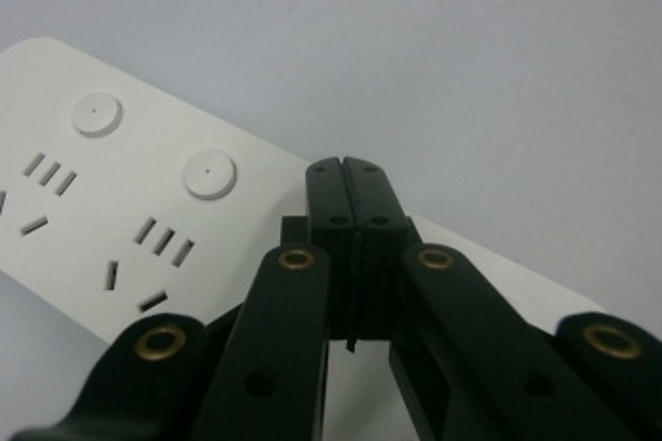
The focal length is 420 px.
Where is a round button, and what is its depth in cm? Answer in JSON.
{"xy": [210, 172], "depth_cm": 11.6}
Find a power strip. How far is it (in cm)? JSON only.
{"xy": [121, 199], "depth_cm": 11.7}
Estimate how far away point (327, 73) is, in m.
0.16
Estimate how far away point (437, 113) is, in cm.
15.4
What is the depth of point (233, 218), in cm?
11.3
